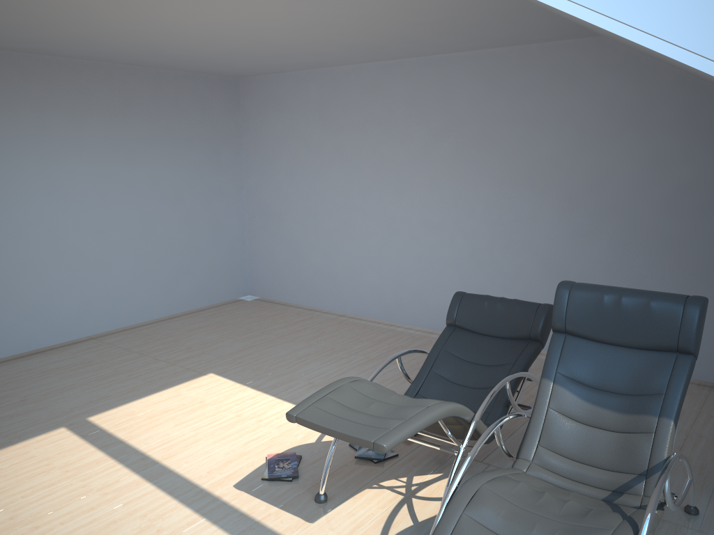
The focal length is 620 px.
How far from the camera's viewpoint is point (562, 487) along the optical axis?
3.01m

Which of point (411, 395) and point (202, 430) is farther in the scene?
point (202, 430)

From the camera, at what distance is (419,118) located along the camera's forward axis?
256 inches

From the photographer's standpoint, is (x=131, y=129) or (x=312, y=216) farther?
(x=312, y=216)

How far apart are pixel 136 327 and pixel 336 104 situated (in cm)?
347

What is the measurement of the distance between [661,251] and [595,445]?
2.82 meters

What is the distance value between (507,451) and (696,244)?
305 cm

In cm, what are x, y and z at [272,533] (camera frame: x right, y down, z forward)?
(-45, 141, 327)

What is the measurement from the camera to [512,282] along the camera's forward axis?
6.16 m

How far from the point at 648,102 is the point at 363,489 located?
3.91 metres

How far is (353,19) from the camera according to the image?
4550 mm

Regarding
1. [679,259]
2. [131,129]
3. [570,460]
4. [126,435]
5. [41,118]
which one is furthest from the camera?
[131,129]

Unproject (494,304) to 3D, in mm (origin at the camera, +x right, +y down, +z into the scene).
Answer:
(967, 263, 4363)

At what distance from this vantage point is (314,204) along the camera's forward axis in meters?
7.57

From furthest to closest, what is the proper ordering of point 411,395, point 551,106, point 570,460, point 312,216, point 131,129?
point 312,216 → point 131,129 → point 551,106 → point 411,395 → point 570,460

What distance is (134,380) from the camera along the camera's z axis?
551cm

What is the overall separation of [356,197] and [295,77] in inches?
65.9

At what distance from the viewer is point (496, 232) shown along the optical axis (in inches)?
243

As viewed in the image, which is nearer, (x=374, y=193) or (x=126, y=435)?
(x=126, y=435)

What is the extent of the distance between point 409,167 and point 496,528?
4705 millimetres

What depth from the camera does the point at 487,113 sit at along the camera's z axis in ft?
19.8

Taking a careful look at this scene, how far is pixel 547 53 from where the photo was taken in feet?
18.4

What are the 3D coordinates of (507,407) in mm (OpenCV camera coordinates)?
(918, 859, 3778)
